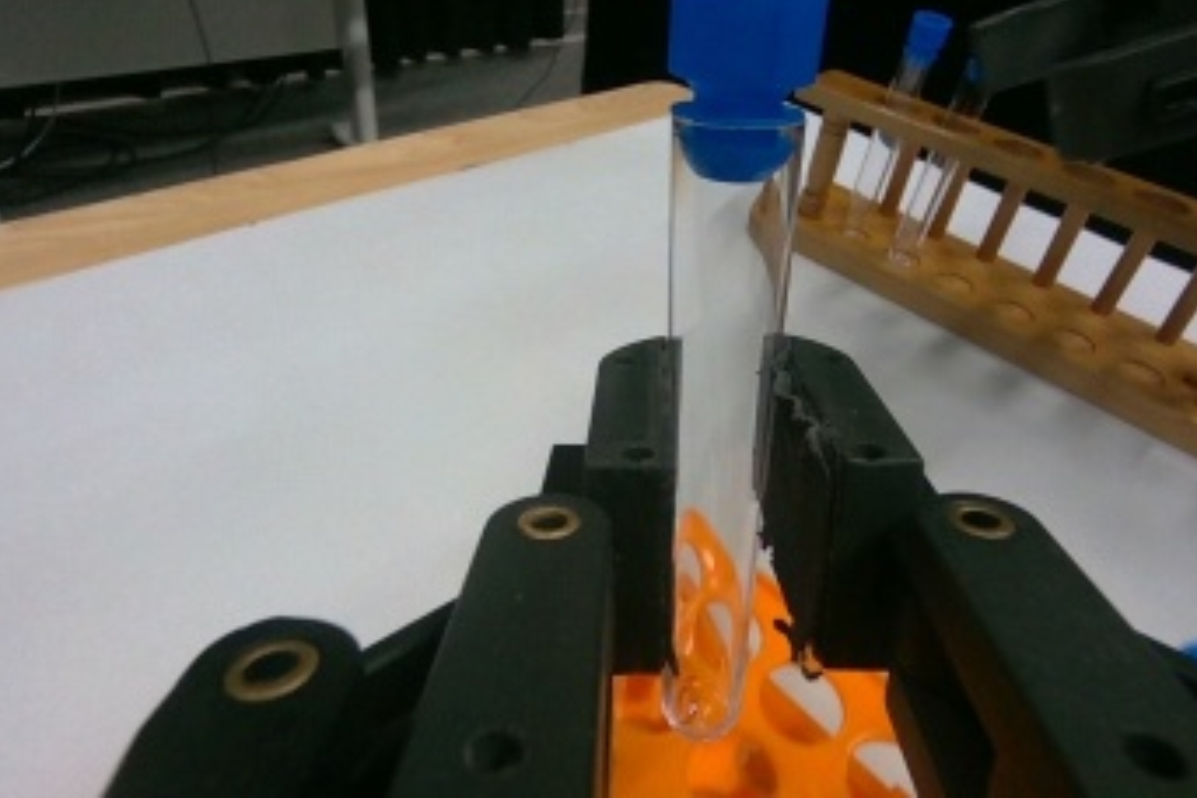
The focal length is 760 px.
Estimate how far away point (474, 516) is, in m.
0.248
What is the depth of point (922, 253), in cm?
39.7
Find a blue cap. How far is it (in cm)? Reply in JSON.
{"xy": [747, 19], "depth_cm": 6.2}
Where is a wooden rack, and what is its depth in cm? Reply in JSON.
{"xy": [1174, 386], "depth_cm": 33.0}
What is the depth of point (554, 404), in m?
0.294
